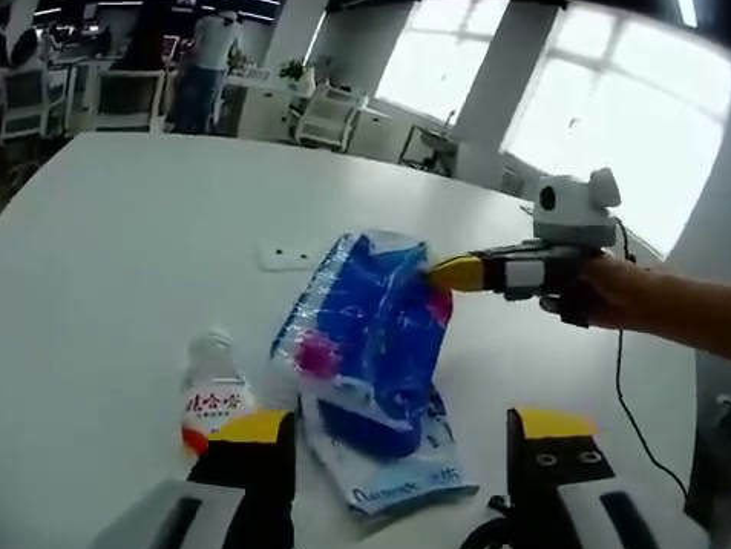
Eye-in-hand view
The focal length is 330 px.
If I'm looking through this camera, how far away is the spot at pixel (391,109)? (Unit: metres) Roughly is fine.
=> 3.83 metres
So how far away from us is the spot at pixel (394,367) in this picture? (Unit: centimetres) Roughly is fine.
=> 21 centimetres
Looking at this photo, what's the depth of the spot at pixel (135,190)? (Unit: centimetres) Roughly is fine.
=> 42 centimetres
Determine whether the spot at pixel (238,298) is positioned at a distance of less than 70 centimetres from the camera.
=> yes
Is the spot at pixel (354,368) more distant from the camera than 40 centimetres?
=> no
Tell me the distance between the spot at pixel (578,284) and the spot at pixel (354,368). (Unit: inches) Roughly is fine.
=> 8 inches
